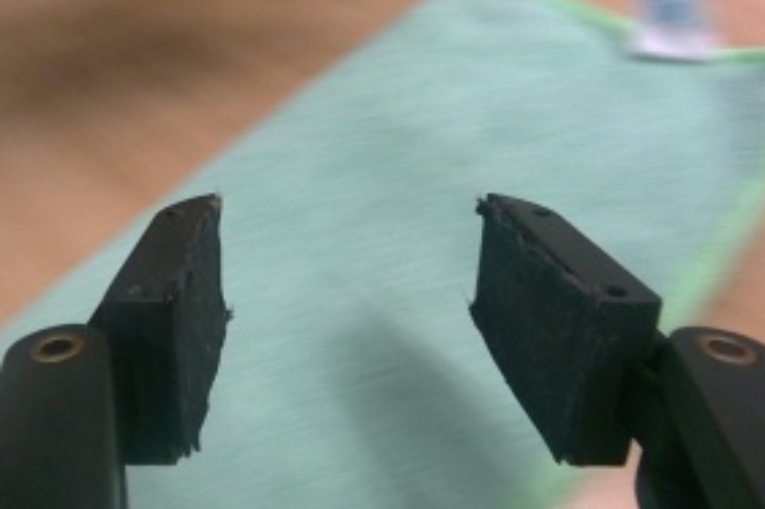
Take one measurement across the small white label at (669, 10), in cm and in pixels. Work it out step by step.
Actual span ≈ 2.2 cm
Opposite edges: (641, 10), (706, 10)
Span in the image = 706 - 641 = 65 px
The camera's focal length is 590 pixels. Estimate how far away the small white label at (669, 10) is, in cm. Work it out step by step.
Distance from the camera = focal length × actual span / span in the image = 590 × 2.2 / 65 = 20.0 cm
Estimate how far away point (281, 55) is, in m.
0.221
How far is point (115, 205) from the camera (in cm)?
18.6
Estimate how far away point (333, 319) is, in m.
0.154
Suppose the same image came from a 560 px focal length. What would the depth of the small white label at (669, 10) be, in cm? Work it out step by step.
Distance from the camera = focal length × actual span / span in the image = 560 × 2.2 / 65 = 19.0 cm
